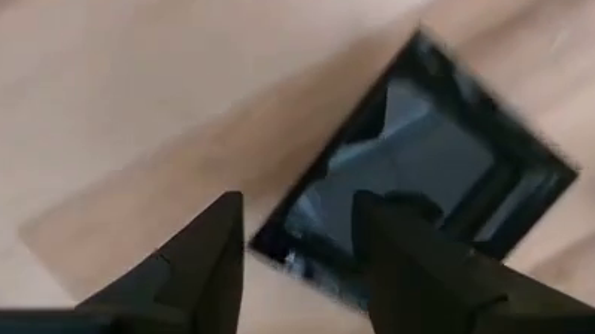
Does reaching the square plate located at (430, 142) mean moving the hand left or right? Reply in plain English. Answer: right
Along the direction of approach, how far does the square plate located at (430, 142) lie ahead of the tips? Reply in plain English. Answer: 0.2 inches more.
